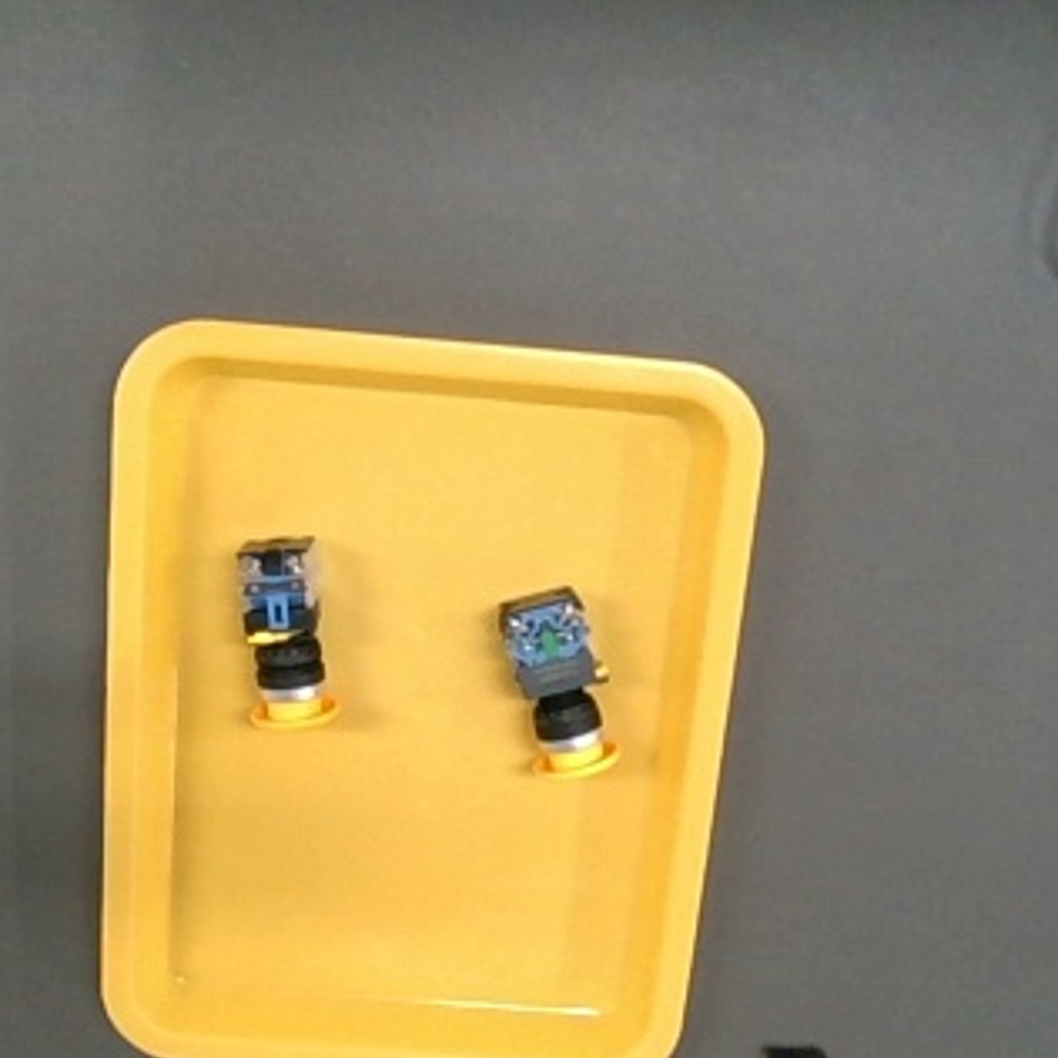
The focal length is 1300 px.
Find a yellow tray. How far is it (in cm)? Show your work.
Position in the image: (366, 892)
Opposite edges: (109, 684), (720, 734)
Size in pixels = sqrt((720 - 109)**2 + (734 - 684)**2) = 613 px
Physical size ~ 26.2 cm
Depth = focal length * physical size / size in pixels = 1300 * 26.2 / 613 = 55.6 cm
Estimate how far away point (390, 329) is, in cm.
54.2
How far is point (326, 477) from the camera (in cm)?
55.6
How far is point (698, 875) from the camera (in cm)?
57.3
